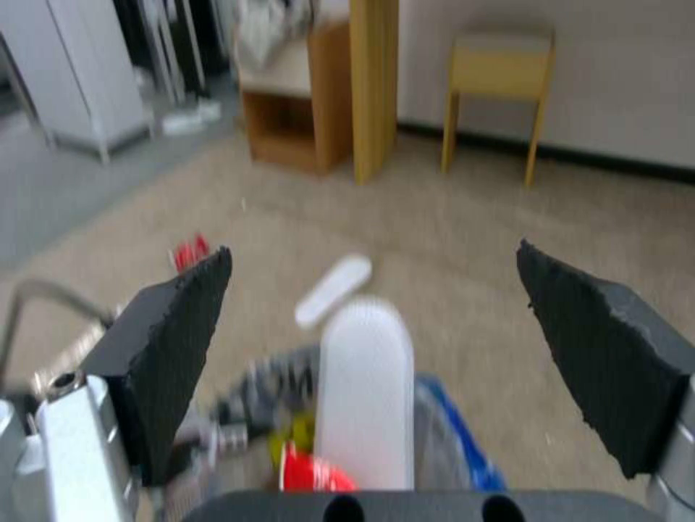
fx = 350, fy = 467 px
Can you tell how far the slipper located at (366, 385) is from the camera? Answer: Approximately 28.8 cm
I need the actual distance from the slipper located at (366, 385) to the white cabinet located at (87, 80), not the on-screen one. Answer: Approximately 202.2 cm
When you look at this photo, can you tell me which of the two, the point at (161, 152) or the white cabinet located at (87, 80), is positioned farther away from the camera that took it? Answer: The point at (161, 152)
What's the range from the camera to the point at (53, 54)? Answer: Approximately 168.4 cm
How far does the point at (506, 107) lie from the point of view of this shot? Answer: Approximately 148.7 cm
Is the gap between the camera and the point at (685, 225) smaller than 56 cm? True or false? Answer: False
